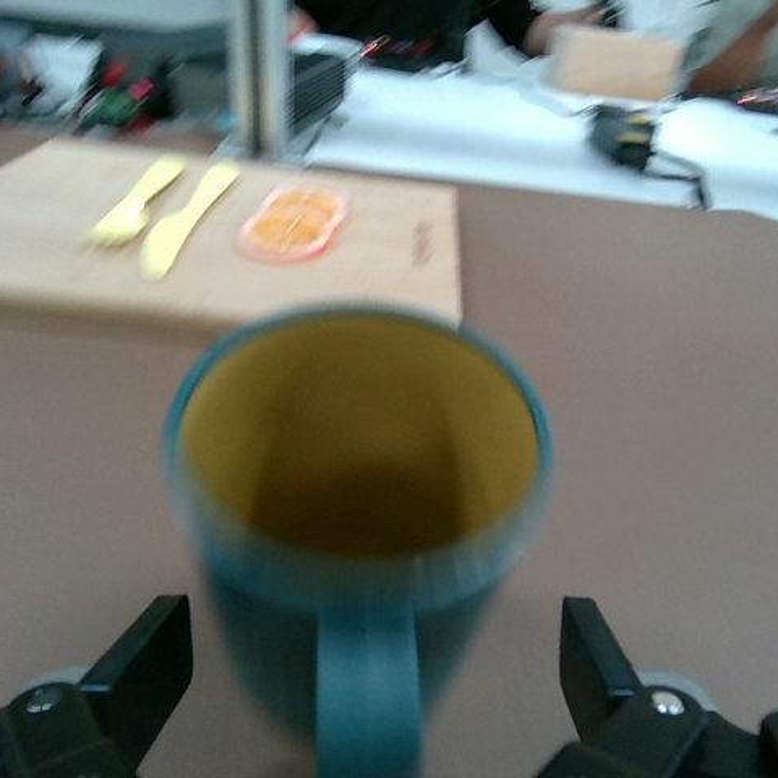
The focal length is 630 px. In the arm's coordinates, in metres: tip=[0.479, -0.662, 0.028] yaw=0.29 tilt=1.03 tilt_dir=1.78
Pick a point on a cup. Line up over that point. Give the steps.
Cup: at (360, 487)
Where the gripper would land: (367, 697)
Error right in the image ≈ -0.007 m
Error up in the image ≈ 0.039 m
Image right, in the arm's axes = (cos(yaw), sin(yaw)) = (cos(0.29), sin(0.29)) = (0.958, 0.286)
Image up, in the arm's axes = (-sin(yaw), cos(yaw)) = (-0.286, 0.958)
Move = error right * image right + error up * image up = -0.007 * (0.958, 0.286) + 0.039 * (-0.286, 0.958) = (-0.018, 0.035) m
Target = tip + move = (0.479, -0.662) + (-0.018, 0.035) = (0.461, -0.627) m
Distance to move = sqrt((-0.018)^2 + 0.035^2) = 0.039 m
Lined up already (within 0.02 m)? 0.039 >= 0.02, so no
